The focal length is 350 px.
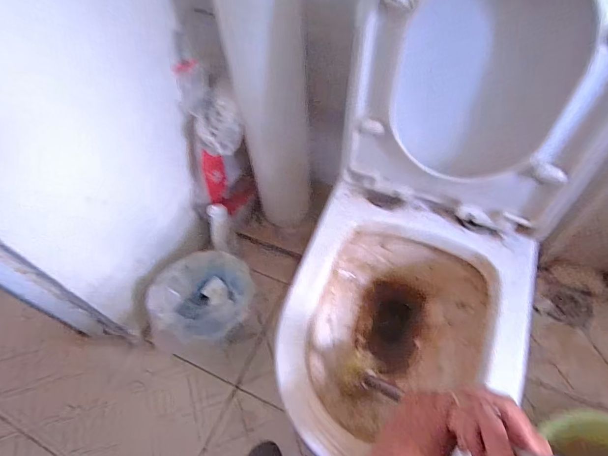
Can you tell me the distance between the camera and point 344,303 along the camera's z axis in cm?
71.1

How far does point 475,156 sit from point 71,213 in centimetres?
71.2

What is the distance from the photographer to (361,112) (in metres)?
0.548

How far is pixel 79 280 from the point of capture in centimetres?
73.3

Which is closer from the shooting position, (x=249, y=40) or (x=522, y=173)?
(x=522, y=173)

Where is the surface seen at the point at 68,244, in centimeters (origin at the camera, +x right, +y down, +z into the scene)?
(-45.0, 3.2, 67.7)

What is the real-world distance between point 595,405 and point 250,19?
3.594ft

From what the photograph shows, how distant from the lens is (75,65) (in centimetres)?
60.6

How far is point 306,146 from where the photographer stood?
0.905 meters

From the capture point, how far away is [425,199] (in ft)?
2.051

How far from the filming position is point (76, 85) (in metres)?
0.617

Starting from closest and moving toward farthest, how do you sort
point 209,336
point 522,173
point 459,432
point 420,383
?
point 459,432 < point 522,173 < point 420,383 < point 209,336

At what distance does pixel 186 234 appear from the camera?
931mm

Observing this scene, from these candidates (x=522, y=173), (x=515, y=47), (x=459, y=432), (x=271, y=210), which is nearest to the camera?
(x=459, y=432)

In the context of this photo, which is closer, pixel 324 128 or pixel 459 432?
pixel 459 432

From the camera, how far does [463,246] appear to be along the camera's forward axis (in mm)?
616

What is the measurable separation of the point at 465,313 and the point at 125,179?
0.729 m

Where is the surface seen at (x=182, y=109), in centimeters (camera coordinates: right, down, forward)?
(-28.3, -27.6, 82.4)

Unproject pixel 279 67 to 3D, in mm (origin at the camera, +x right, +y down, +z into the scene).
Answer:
(-48, -323, 712)

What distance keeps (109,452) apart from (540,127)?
104.0 cm

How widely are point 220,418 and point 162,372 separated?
194 mm

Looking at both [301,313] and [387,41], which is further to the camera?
[301,313]

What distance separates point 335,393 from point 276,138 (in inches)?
22.62
